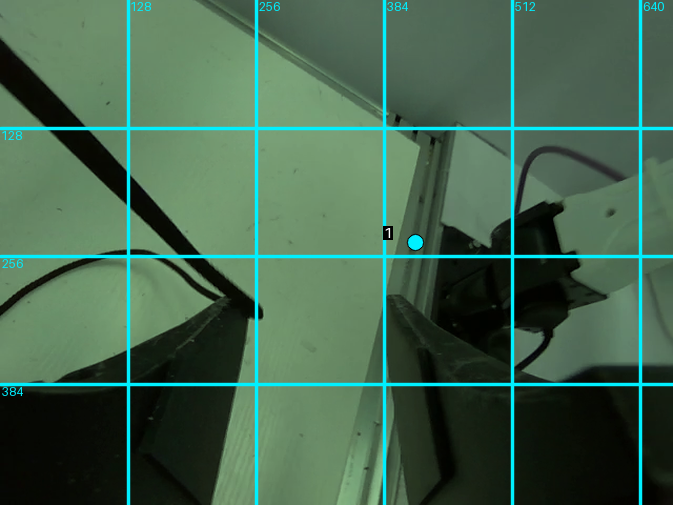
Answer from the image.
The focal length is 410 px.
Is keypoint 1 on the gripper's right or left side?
Right
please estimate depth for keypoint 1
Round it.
~46 cm
